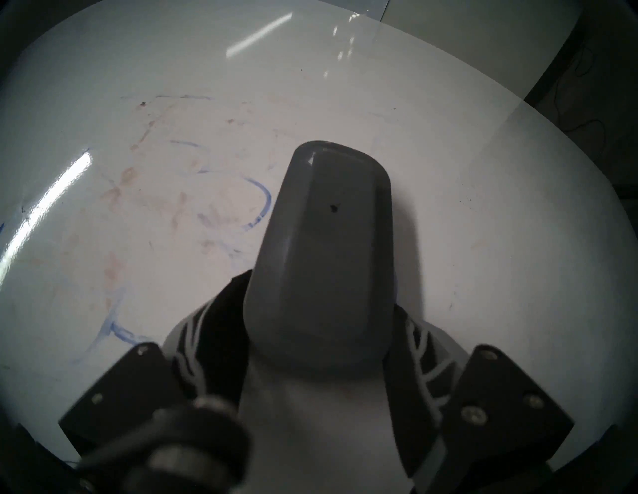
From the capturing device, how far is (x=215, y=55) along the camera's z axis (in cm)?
21.4

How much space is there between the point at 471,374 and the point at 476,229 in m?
0.148

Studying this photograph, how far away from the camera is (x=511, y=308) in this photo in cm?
14.6

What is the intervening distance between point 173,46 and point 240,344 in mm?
305

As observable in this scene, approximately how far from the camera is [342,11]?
44.2cm

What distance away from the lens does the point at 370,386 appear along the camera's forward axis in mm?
102

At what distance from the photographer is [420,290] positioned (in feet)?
0.443

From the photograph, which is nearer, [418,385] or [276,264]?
[418,385]

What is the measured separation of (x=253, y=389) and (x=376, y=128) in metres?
0.217

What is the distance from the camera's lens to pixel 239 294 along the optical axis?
9.8cm

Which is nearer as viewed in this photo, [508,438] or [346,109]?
[508,438]

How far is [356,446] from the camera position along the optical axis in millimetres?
88

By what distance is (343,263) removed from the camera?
0.097 metres

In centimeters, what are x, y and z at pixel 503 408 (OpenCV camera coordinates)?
(4.6, 4.0, 4.9)

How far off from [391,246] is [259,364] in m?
0.078

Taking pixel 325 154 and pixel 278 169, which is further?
pixel 278 169

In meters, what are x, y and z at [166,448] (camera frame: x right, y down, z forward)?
(-0.031, 0.041, 0.040)

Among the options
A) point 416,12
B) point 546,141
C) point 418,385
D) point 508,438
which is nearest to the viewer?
point 508,438

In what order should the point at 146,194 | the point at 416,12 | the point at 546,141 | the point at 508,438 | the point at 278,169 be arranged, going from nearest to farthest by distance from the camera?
1. the point at 508,438
2. the point at 146,194
3. the point at 278,169
4. the point at 546,141
5. the point at 416,12

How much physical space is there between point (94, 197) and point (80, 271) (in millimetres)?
44

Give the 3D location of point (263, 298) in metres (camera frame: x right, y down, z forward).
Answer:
(-0.019, 0.019, 0.086)

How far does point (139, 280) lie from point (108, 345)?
1.19 inches

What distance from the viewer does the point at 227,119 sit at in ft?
0.549
